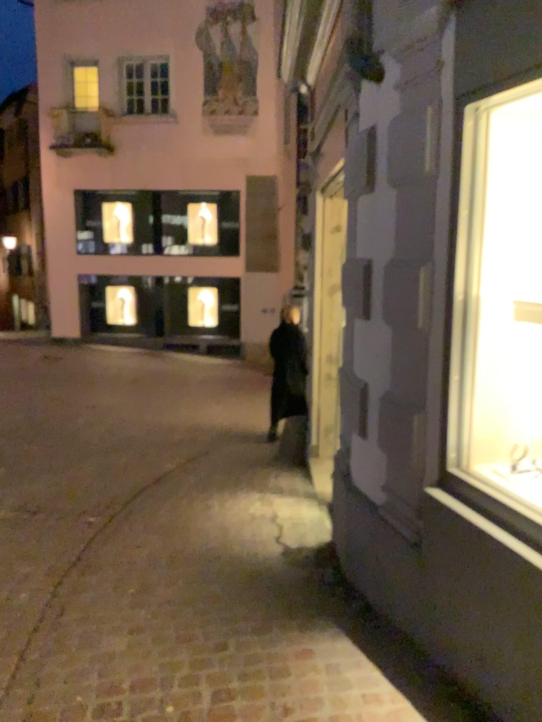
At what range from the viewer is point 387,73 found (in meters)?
2.41

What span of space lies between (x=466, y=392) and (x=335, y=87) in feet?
7.04

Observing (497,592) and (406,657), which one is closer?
(497,592)

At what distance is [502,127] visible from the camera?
2.12m

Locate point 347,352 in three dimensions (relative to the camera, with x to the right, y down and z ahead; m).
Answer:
(0.36, 0.00, 2.83)

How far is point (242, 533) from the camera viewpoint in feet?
12.1

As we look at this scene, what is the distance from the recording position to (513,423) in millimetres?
2275

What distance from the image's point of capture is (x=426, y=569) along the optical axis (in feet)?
7.25

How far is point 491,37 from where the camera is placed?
1.80 m

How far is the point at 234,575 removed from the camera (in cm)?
304

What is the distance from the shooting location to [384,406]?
2.59 metres

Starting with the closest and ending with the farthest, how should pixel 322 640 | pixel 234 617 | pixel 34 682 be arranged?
1. pixel 34 682
2. pixel 322 640
3. pixel 234 617

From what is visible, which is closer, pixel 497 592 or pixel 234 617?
pixel 497 592

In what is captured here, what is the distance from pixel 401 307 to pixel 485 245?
0.39 meters

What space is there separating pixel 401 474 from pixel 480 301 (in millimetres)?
745

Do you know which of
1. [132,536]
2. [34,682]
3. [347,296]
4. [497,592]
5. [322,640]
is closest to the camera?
[497,592]

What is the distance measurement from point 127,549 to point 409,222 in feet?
7.72

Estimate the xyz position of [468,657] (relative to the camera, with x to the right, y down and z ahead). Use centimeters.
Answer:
(65, 99, 198)

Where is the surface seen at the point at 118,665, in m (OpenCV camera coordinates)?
(-0.56, 1.16, 2.25)

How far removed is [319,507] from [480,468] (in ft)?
7.21

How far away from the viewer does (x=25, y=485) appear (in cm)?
455

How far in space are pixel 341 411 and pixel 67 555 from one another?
172 centimetres

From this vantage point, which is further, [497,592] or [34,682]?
[34,682]
